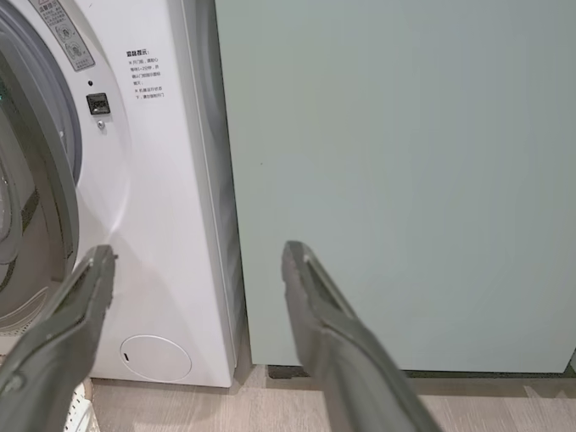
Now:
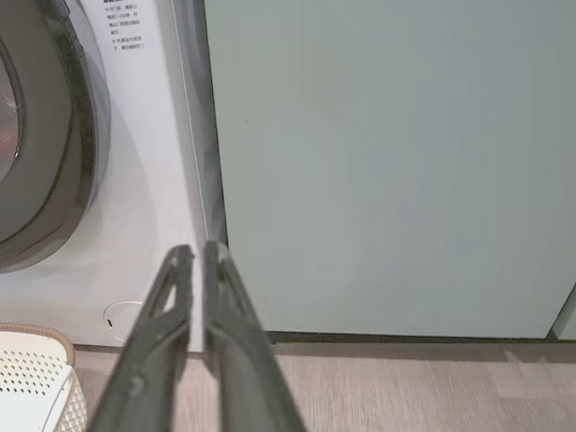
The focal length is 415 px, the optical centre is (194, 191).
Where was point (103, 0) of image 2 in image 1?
[127, 54]
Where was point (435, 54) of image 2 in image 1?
[439, 99]
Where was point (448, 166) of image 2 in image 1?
[457, 204]
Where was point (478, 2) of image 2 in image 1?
[478, 51]
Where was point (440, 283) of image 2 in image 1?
[455, 317]
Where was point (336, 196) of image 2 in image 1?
[348, 233]
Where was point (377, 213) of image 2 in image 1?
[389, 249]
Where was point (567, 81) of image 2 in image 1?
[568, 122]
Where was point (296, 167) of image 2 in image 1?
[309, 205]
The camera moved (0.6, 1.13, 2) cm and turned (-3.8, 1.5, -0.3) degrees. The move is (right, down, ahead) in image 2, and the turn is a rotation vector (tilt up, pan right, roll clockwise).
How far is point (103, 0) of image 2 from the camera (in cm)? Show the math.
Same point in image 1: (127, 54)
Lens distortion: small
Without the rotation = (127, 54) rotated by (3.8, -1.5, 0.3) degrees = (115, 22)
Shift in y = 22 − 0 = 22 px
Pixels from centre = 22 − 191 = -169 px
Depth = (focal length × move down − pixels from centre × move ahead) / shift = (415 × 1.13 − (-169) × 2) / 22 = (468.95 − (-338)) / 22 = 806.95 / 22 = 36.7 cm
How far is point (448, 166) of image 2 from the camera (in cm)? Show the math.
Same point in image 1: (457, 204)
Lens distortion: small
Without the rotation = (457, 204) rotated by (3.8, -1.5, 0.3) degrees = (442, 178)
Shift in y = 178 − 166 = 12 px
Pixels from centre = 178 − 191 = -13 px
Depth = (focal length × move down − pixels from centre × move ahead) / shift = (415 × 1.13 − (-13) × 2) / 12 = (468.95 − (-26)) / 12 = 494.95 / 12 = 41.2 cm
